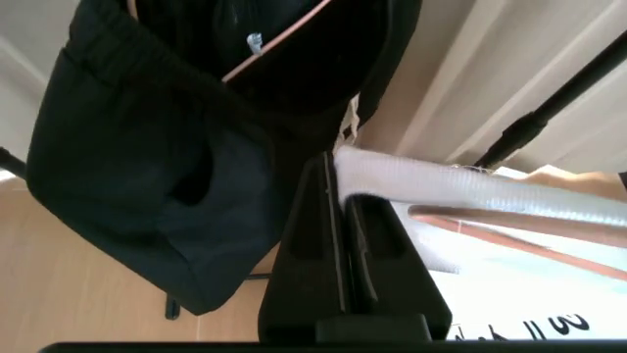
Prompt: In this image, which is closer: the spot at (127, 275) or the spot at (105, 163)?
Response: the spot at (105, 163)

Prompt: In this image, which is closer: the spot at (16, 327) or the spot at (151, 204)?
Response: the spot at (151, 204)

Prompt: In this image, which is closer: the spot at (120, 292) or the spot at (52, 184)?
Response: the spot at (52, 184)

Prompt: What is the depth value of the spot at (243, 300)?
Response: 1097 millimetres

